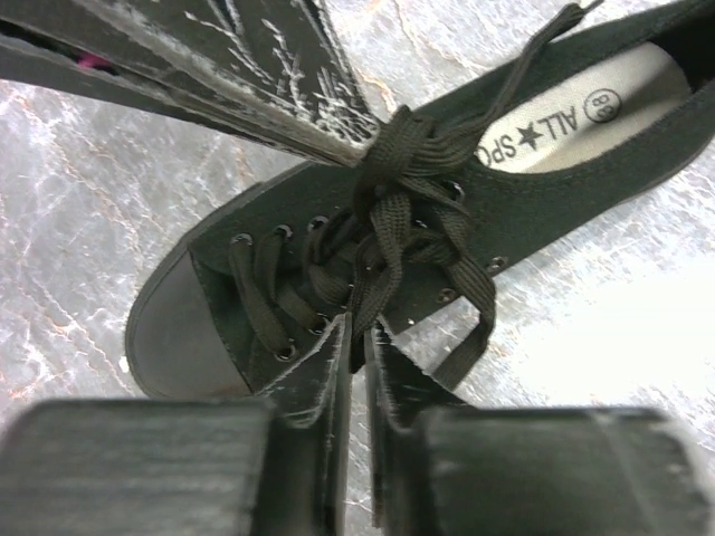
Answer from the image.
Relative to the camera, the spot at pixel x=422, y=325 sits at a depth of twenty centimetres.
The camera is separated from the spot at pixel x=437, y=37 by twenty centimetres.
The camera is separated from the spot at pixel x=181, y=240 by eighteen centimetres.
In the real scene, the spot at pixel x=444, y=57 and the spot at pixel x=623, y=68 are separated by seven centimetres, point to point.
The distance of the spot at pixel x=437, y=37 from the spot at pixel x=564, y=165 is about nine centimetres.
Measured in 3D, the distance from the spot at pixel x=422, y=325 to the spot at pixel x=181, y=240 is eleven centimetres.
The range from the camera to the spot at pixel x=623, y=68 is sixteen centimetres.
